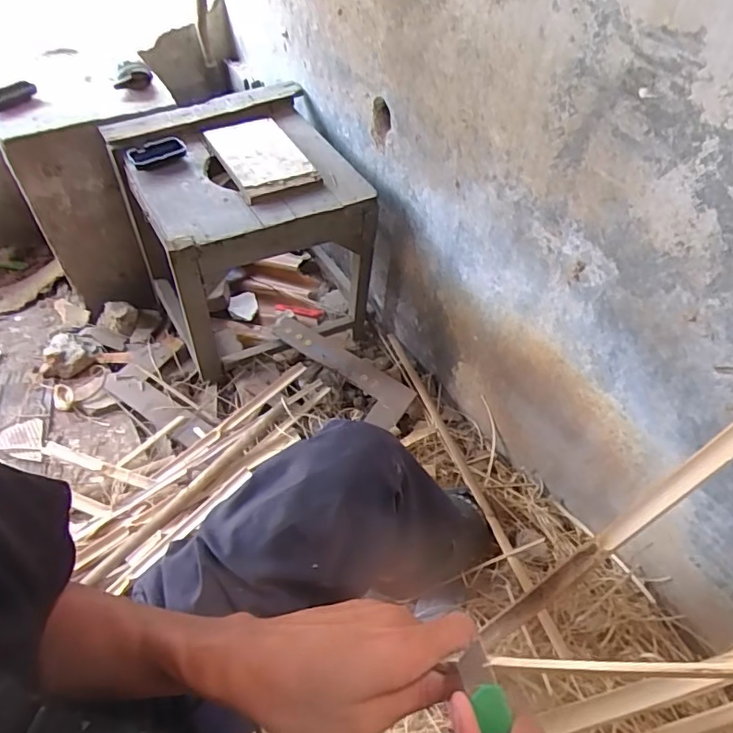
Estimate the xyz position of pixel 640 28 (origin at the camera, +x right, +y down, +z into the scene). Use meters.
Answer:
(0.291, -0.360, 0.578)

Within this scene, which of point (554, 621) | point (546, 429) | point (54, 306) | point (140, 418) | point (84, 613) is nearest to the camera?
point (84, 613)

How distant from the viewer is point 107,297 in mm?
1405

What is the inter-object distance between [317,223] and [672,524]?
2.611 ft

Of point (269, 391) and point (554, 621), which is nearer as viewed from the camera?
point (554, 621)

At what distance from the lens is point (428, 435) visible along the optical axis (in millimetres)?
1181

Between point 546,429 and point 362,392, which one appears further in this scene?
point 362,392

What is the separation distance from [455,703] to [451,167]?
842 mm

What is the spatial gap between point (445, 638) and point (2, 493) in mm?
321

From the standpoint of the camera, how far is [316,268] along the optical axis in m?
1.55

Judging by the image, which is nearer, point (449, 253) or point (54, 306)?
point (449, 253)

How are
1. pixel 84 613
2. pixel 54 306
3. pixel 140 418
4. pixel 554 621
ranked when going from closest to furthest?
pixel 84 613 < pixel 554 621 < pixel 140 418 < pixel 54 306

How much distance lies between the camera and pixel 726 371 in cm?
66.3

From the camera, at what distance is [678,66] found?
1.862 feet

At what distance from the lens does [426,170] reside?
1.00 m

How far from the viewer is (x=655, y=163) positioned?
0.63m

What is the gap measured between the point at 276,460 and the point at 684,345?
0.53 metres

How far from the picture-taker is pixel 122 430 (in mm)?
1186

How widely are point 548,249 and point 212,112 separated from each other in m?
0.79

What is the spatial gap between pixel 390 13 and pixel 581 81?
407mm

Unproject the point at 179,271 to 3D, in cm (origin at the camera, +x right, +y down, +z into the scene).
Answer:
(-35.0, -17.8, 101.6)

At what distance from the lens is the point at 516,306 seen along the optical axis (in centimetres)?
94.6

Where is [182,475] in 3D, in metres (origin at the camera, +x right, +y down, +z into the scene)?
(-0.363, 0.214, 1.072)
